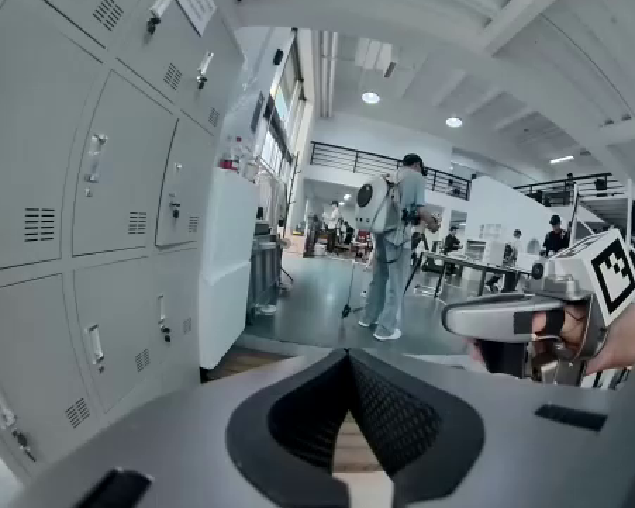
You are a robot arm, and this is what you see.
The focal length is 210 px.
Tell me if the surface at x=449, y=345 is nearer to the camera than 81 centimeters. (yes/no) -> no
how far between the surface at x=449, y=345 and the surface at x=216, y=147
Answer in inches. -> 88 inches
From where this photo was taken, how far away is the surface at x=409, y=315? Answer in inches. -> 87 inches
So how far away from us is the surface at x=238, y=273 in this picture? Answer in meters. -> 1.26 meters
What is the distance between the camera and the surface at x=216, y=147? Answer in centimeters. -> 85 centimeters
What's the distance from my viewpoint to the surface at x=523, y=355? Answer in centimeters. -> 15 centimeters
